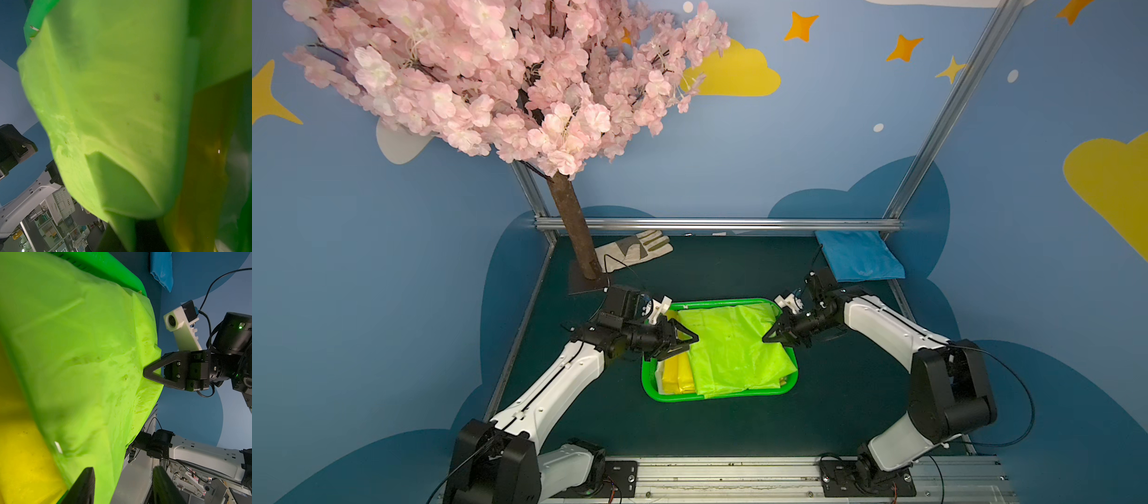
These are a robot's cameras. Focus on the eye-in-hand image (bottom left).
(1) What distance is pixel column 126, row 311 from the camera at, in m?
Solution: about 0.17 m
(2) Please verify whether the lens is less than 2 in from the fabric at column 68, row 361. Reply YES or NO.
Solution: NO
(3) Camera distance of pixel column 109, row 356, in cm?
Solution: about 14 cm
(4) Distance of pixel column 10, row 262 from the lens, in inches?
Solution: about 3 in
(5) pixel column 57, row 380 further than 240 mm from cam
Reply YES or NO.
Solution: NO
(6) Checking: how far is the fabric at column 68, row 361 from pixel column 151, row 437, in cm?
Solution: about 47 cm
